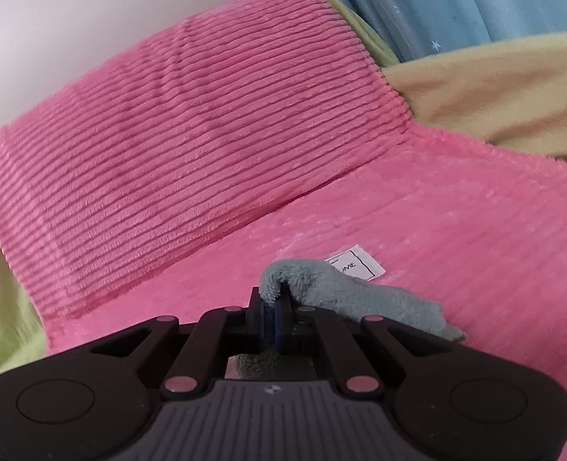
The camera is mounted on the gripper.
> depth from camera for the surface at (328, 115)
Approx. 55.2 cm.
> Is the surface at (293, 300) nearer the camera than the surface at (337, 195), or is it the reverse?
The surface at (293, 300).
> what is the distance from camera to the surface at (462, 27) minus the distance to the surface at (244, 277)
Approx. 10.8 cm.
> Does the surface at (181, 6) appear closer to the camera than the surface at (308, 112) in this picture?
No.
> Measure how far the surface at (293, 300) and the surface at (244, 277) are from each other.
Approx. 28.0 cm.
